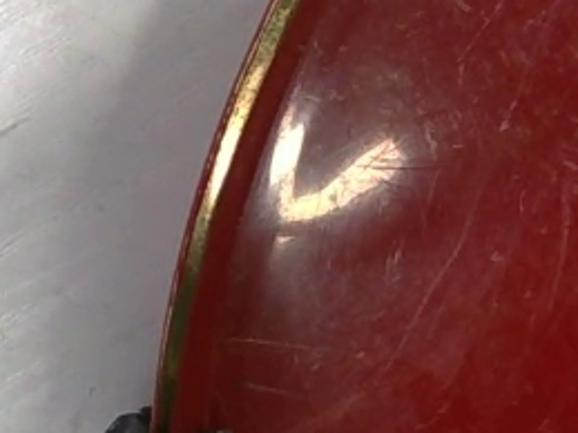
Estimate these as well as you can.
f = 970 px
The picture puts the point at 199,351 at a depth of 13.6 cm.
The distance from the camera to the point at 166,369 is 13.0 cm.
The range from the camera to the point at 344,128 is 13.6 cm.
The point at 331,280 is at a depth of 14.3 cm.
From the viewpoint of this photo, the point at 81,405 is 14.7 cm away.
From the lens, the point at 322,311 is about 14.4 cm away.
